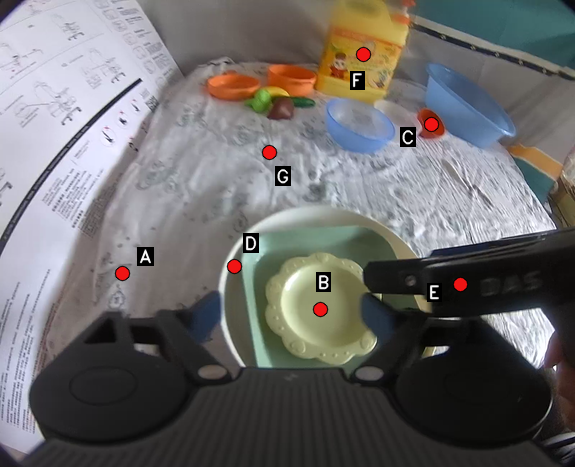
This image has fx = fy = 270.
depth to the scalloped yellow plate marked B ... 205 millimeters
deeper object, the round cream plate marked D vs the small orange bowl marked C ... the small orange bowl
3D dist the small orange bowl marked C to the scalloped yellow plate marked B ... 452 millimeters
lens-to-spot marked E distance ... 86 millimeters
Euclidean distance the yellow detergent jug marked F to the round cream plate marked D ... 446 millimeters
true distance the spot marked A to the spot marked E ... 246 millimeters
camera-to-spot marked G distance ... 333 millimeters
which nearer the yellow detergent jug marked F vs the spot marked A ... the spot marked A
